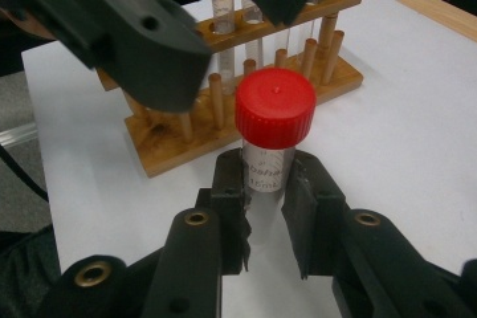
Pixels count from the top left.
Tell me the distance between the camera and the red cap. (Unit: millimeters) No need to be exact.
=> 62mm
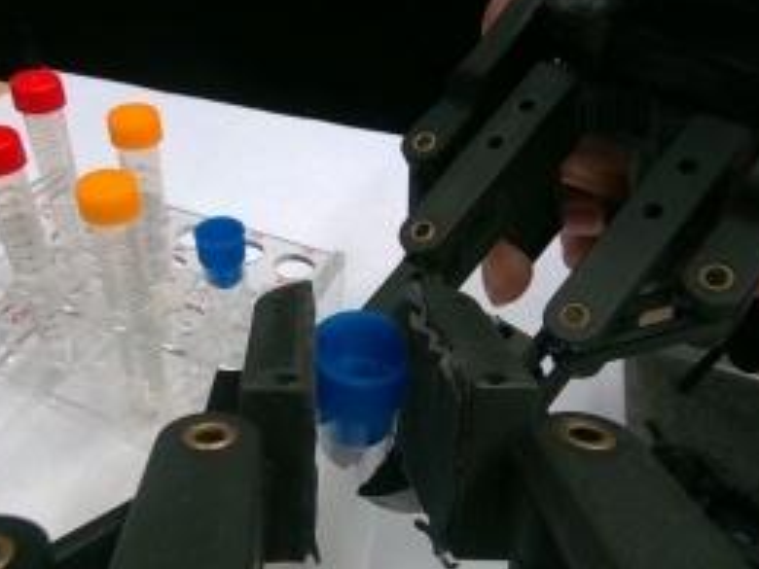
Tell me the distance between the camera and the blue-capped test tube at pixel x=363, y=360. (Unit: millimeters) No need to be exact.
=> 97mm
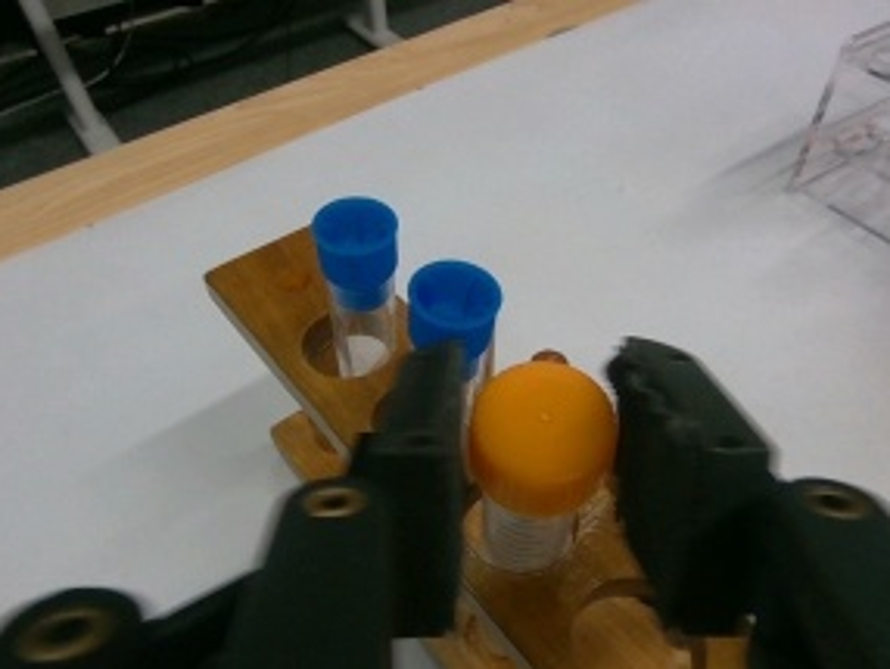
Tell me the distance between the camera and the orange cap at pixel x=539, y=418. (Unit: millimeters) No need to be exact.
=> 84mm
